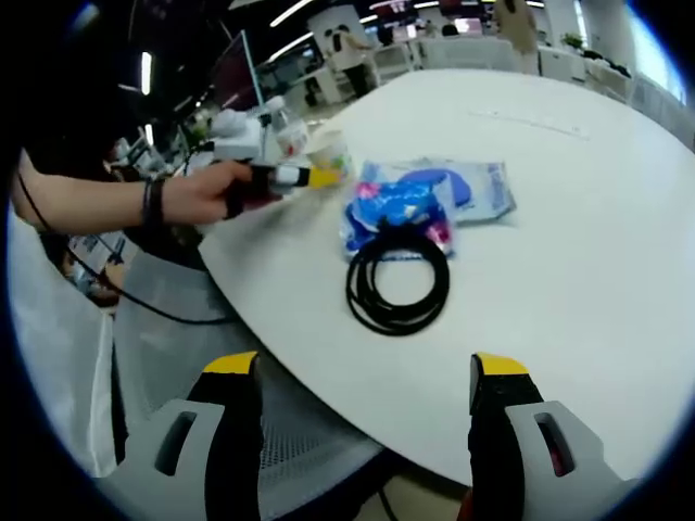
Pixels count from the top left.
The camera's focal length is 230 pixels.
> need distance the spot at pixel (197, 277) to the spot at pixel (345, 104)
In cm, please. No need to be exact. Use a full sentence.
The spot at pixel (197, 277) and the spot at pixel (345, 104) are 364 cm apart.
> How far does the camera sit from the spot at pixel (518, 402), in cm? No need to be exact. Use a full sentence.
The z-distance from the camera to the spot at pixel (518, 402) is 5 cm.
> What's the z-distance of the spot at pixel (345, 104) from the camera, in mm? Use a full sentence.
From the lens, the spot at pixel (345, 104) is about 3076 mm away.
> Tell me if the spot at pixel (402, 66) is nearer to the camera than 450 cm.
Yep.
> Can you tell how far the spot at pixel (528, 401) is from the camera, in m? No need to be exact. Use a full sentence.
The spot at pixel (528, 401) has a depth from the camera of 0.05 m.
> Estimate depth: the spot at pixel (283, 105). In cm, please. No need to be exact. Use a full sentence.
Looking through the camera, the spot at pixel (283, 105) is about 32 cm away.
